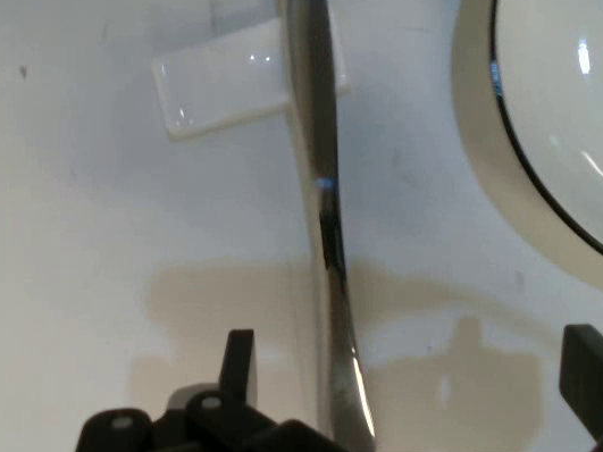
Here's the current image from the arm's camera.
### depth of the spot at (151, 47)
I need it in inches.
10.9

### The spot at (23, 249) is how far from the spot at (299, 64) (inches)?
5.5

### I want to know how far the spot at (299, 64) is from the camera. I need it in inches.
10.4

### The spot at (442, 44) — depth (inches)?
10.3

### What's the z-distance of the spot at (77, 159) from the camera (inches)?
11.2

